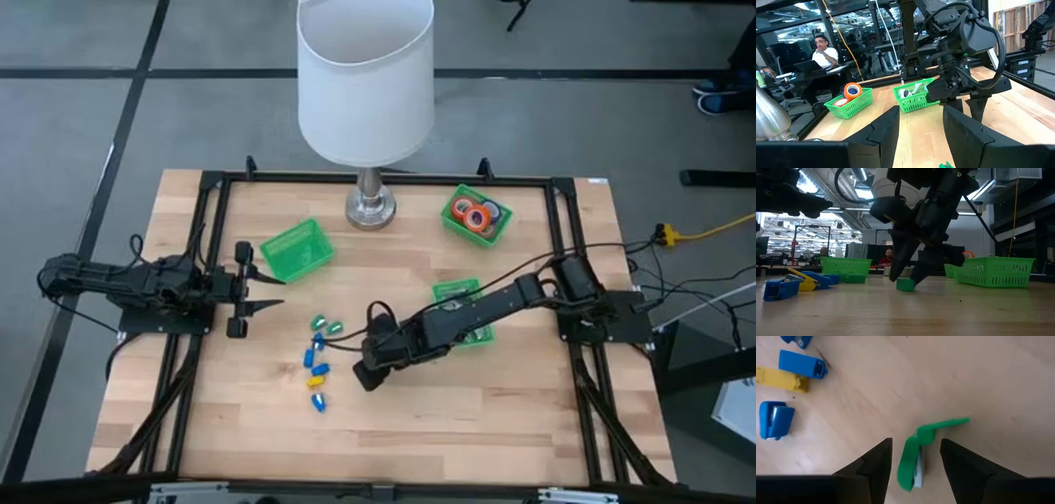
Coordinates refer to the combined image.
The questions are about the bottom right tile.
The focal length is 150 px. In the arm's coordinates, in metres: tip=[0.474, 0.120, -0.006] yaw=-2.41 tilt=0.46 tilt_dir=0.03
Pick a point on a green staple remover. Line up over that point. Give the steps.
Green staple remover: pixel (920, 452)
Going straight down, the gripper lands at: (919, 446)
Gap right in the image ≈ 0.000 m
Gap up in the image ≈ -0.004 m
Image right, in the arm's axes = (cos(yaw), sin(yaw)) = (cos(-2.41), sin(-2.41)) = (-0.744, -0.668)
Image up, in the arm's axes = (-sin(yaw), cos(yaw)) = (0.668, -0.744)
Move = gap right × image right + gap up × image up = 0.000 × (-0.744, -0.668) + (-0.004) × (0.668, -0.744) = (-0.003, 0.003) m
Goal = tip + move = (0.474, 0.120) + (-0.003, 0.003) = (0.471, 0.123) m
Distance to move = √((-0.003)² + 0.003²) = 0.004 m
Already lined up (within 0.02 m)? 0.004 < 0.02, so yes
